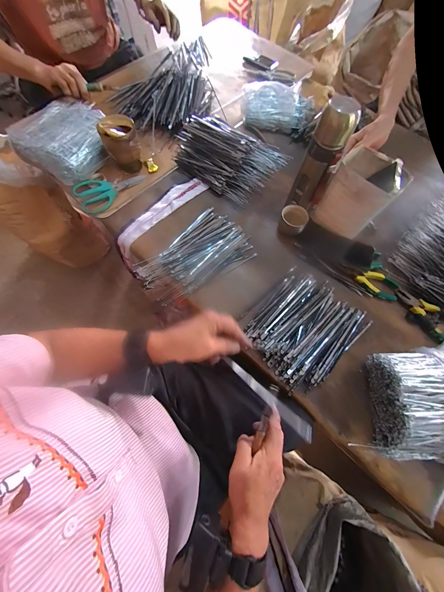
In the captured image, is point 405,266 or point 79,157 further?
point 79,157

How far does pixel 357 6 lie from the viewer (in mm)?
1606

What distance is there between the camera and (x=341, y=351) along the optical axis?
45.7cm

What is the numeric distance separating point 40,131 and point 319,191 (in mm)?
708

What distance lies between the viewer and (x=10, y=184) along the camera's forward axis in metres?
0.79

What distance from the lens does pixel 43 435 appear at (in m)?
0.20

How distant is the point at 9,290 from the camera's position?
1151 millimetres

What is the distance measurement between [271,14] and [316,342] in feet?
5.67

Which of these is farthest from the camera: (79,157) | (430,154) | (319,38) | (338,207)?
(319,38)

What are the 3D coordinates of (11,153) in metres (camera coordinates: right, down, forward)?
(-0.853, -0.579, 0.903)

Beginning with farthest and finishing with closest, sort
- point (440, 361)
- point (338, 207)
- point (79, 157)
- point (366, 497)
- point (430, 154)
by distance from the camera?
point (366, 497), point (430, 154), point (79, 157), point (338, 207), point (440, 361)

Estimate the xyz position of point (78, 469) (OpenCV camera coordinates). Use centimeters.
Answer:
(-13.3, 16.1, 20.6)

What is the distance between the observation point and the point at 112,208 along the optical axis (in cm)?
59.1

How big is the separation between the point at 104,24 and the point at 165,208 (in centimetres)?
89.1

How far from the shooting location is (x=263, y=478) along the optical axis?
0.970ft

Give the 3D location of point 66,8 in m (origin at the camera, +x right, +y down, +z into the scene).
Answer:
(-0.517, -0.956, 0.741)

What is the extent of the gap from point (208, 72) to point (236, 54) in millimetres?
183

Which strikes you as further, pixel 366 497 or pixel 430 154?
pixel 366 497

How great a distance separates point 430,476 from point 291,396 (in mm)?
272

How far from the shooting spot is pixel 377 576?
1.585 ft

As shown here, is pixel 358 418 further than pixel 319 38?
No

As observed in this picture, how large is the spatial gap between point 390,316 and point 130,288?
1094mm

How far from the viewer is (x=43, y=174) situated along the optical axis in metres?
0.79
